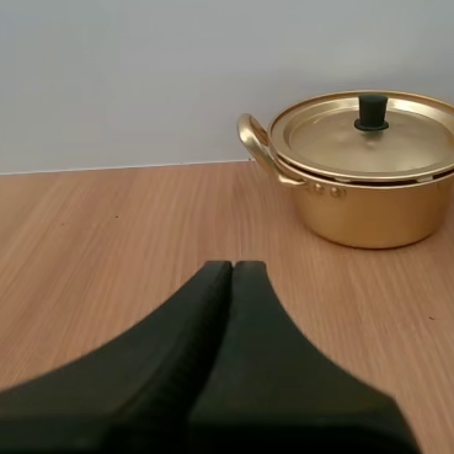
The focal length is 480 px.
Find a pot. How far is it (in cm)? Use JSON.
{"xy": [369, 163], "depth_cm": 34.1}
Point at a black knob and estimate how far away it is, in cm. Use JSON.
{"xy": [372, 103], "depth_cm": 37.1}
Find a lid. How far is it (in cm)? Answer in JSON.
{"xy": [364, 137], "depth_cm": 37.1}
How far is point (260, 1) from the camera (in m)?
0.436
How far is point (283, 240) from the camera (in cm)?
38.3
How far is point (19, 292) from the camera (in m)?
0.339
